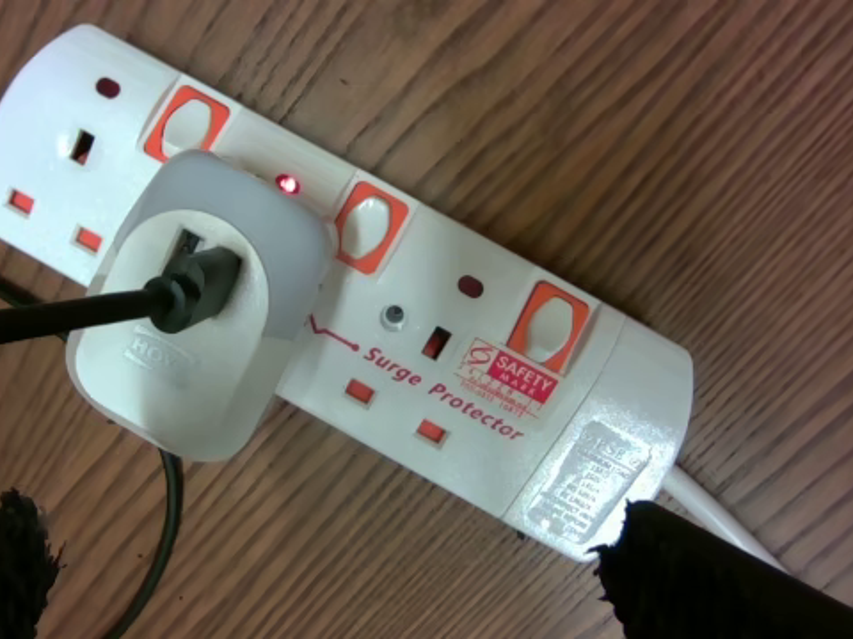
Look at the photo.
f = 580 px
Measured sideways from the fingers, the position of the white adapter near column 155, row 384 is 4.2 centimeters to the left.
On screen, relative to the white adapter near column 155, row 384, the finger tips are lower.
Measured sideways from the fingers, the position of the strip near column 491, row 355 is 3.9 centimeters to the right.
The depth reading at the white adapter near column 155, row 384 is 13.0 centimeters.
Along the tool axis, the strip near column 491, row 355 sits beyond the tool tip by 6.2 centimeters.
